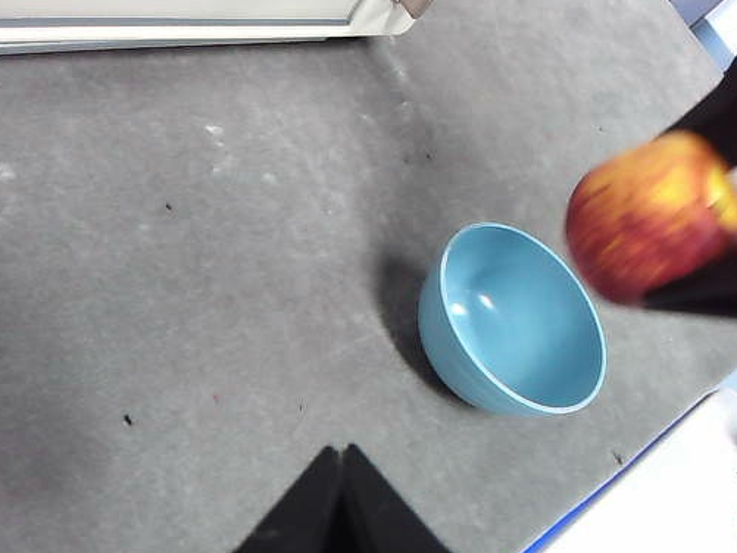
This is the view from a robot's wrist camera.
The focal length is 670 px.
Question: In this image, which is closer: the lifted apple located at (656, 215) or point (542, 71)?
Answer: The nearer one is the lifted apple located at (656, 215).

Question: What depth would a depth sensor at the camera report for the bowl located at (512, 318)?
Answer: The depth is 45.2 centimeters.

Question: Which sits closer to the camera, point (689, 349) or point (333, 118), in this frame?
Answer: Point (333, 118), it seems.

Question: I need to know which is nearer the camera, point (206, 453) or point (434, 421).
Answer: Point (206, 453) is closer.

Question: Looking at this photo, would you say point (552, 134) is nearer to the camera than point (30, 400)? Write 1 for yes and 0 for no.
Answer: 0

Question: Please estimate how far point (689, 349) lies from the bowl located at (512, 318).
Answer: Estimated: 21.5 centimeters.

